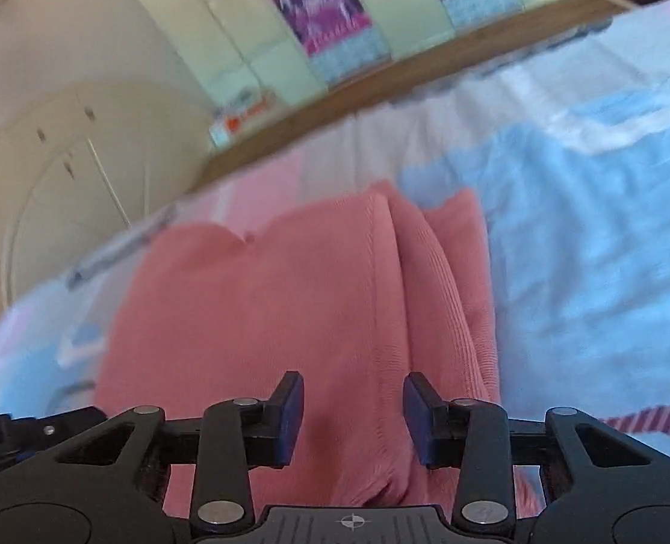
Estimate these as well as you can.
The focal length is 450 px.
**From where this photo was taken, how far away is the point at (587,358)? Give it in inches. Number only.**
6.3

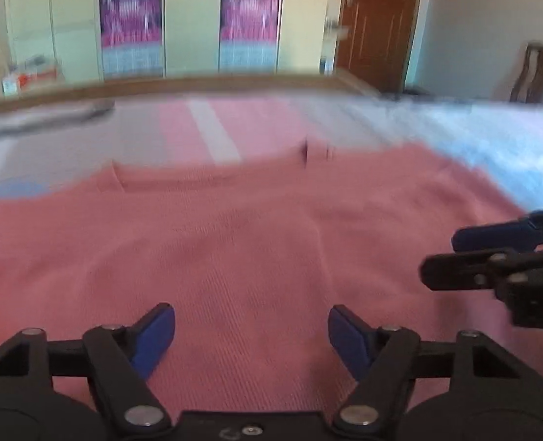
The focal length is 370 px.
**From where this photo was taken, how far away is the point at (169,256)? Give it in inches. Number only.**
8.2

